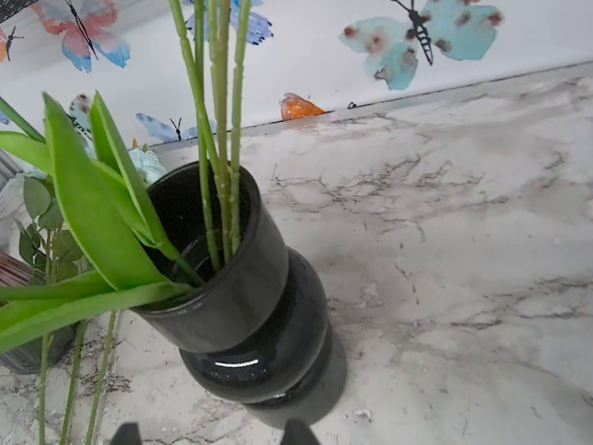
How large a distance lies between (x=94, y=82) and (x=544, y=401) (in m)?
0.617

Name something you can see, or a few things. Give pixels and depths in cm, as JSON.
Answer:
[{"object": "black vase", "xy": [244, 296], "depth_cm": 18.6}]

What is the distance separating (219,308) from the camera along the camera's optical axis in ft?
0.586

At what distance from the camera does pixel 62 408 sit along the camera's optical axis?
14.59 inches

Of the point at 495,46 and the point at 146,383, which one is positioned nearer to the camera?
the point at 146,383

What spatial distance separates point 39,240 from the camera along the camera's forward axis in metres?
0.405

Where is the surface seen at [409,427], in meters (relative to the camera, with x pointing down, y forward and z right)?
(0.126, 0.292, 0.069)

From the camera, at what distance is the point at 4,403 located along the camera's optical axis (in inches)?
15.56

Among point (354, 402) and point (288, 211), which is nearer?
point (354, 402)

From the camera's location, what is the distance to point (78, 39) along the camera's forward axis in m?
0.512

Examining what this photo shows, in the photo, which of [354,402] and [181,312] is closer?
[181,312]

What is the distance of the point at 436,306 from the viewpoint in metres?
0.336

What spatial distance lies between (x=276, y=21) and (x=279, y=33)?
13 mm

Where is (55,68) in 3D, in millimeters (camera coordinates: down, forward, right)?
(-226, 557, -377)

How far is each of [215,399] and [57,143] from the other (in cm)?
27.9

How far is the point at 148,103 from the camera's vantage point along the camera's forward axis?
1.899ft

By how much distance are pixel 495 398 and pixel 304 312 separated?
5.39 inches

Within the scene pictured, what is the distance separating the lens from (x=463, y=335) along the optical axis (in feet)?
1.044
